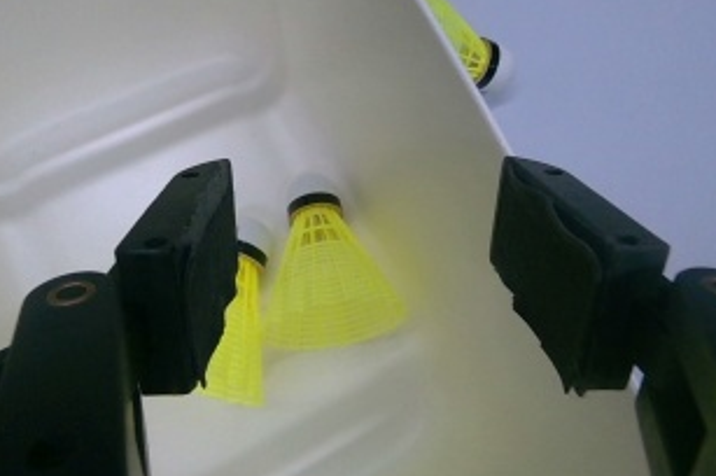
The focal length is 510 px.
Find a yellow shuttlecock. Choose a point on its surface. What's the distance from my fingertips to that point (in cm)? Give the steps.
Where the fingertips would meet: pixel (353, 195), depth ≈ 10.8 cm
Yellow shuttlecock: pixel (337, 306), depth ≈ 24.1 cm
Ahead = object depth − fingertip depth = 24.1 − 10.8 = 13.3 cm
Right of the fingertips ≈ -0.2 cm
Down from the fingertips ≈ 4.7 cm
Straight-line distance = √(ahead² + right² + down²) = √(13.3² + (-0.2)² + 4.7²) = 14.1 cm
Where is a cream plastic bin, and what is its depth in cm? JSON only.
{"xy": [171, 52], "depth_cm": 26.9}
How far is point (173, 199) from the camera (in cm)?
9.1
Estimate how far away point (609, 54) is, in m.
0.310
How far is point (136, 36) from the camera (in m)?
0.245
